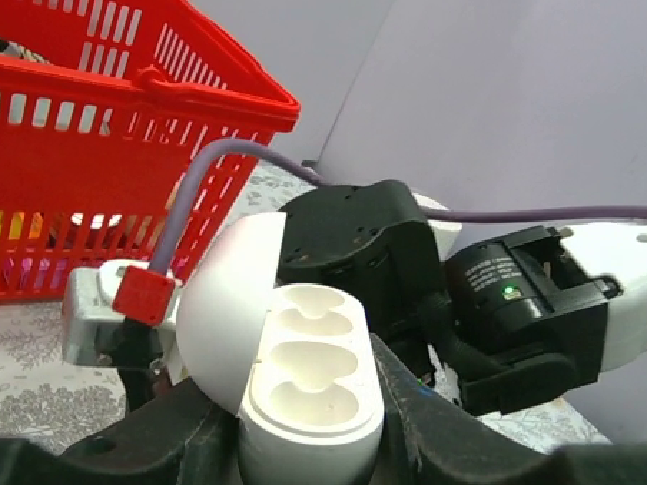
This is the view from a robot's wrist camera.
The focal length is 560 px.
- farther from viewpoint the spot at (268, 189) vs the spot at (232, 334): the spot at (268, 189)
- farther from viewpoint the spot at (80, 10) vs the spot at (118, 126): the spot at (80, 10)
- farther from viewpoint the spot at (69, 77) vs the spot at (398, 205): the spot at (69, 77)
- the spot at (80, 63) distance from lens: 0.658 m
- the spot at (232, 334) ↔ the spot at (268, 189) distance: 0.840 m
- Euclidean distance the spot at (398, 205) to the spot at (80, 10): 0.553 m
- measured distance the spot at (118, 126) to the spot at (80, 63): 0.296 m
